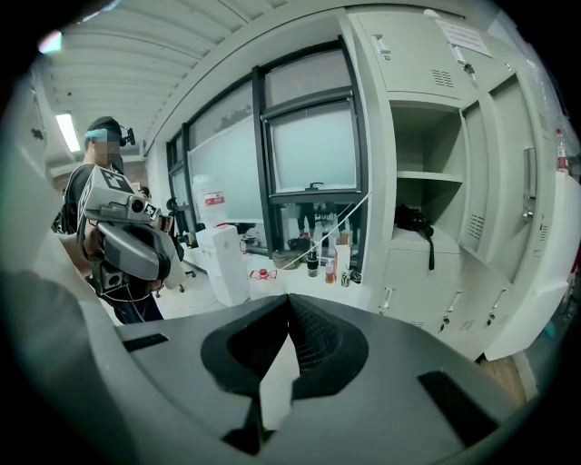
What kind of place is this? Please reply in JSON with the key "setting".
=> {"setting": "indoor room with metal lockers and windows"}
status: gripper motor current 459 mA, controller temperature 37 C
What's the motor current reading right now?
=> 459 mA
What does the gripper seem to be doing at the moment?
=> Possibly holding a thin white object
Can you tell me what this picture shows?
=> A fisheye view past a grey gripper shows a room with pale metal lockers, dark-framed windows, bottles near the window, and a person on the left with a bulky handheld device.
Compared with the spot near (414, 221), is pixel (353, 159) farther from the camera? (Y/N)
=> Y
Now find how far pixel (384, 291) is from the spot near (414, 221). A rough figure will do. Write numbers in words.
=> eleven inches
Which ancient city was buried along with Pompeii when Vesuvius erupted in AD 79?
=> Herculaneum
